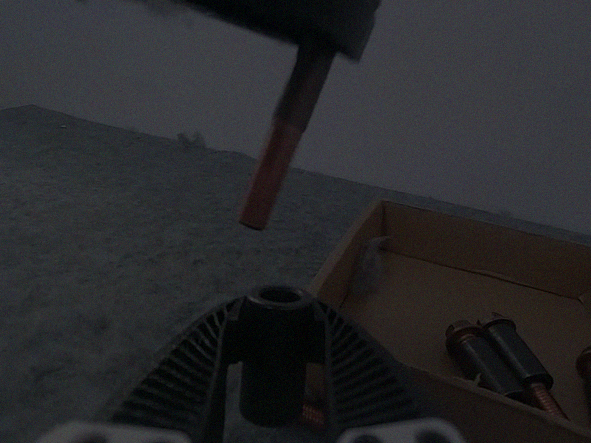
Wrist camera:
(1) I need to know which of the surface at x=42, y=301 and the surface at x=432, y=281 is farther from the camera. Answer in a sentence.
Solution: Measured from the camera, the farther of the surface at x=42, y=301 and the surface at x=432, y=281 is the surface at x=432, y=281.
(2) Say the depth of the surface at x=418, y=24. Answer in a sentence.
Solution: Along the camera's viewing axis, the surface at x=418, y=24 is 39.0 centimeters out.
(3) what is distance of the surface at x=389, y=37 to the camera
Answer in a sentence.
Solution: In this image, the depth of the surface at x=389, y=37 is roughly 40.6 centimeters.
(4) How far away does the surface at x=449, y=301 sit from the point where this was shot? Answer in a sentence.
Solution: The camera's distance to the surface at x=449, y=301 comes out to 28.9 centimeters.
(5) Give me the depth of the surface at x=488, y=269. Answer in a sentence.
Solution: Along the camera's viewing axis, the surface at x=488, y=269 is 30.9 centimeters out.
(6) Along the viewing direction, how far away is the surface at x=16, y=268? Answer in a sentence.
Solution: The depth of the surface at x=16, y=268 is 28.9 centimeters.
